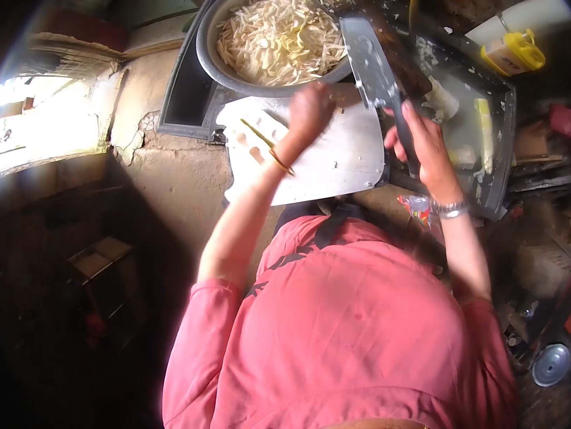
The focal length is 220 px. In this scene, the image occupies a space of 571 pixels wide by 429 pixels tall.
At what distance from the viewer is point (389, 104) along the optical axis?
269 mm

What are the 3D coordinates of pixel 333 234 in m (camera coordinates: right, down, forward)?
(0.077, 0.032, 0.346)

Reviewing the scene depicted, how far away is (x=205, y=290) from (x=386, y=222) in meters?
1.33

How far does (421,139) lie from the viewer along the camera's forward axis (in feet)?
0.80

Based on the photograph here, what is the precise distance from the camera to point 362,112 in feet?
1.49

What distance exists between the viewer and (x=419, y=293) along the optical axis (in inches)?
7.05

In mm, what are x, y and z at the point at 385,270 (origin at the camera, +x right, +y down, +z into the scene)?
(112, 63, 222)

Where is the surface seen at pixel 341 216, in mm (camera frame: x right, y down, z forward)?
(104, 4, 398)

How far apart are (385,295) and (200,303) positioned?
206mm

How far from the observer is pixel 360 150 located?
0.47 m

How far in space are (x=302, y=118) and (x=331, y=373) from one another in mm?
325

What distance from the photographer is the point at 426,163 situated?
0.26 metres

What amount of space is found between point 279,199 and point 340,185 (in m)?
0.14

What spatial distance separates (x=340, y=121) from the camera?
46.6cm

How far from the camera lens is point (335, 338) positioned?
0.16 metres

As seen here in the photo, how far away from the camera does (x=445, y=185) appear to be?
0.796ft
